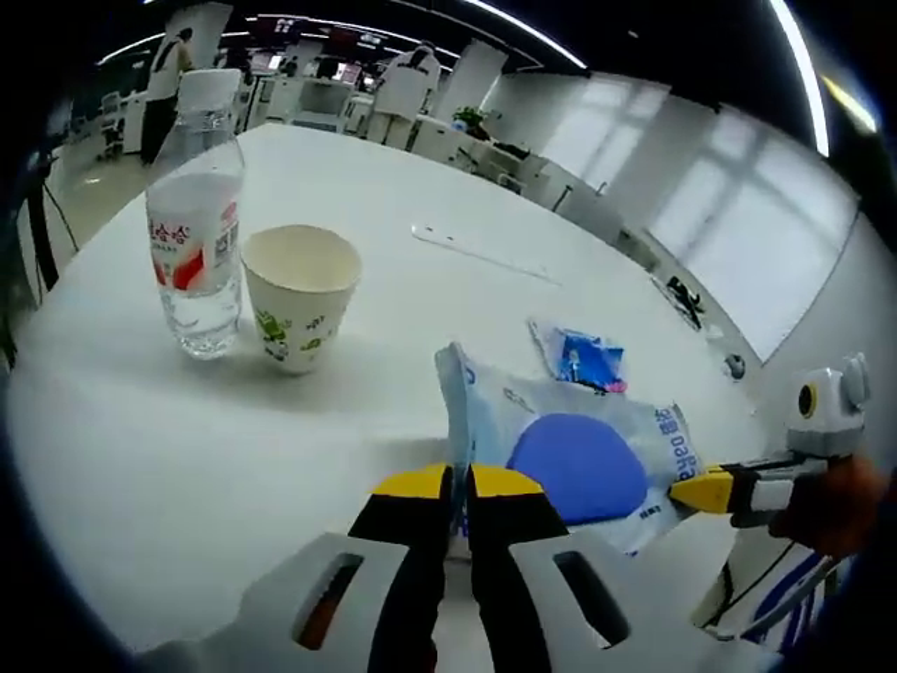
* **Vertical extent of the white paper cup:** 8.1 centimetres
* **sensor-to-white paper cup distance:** 17.4 centimetres
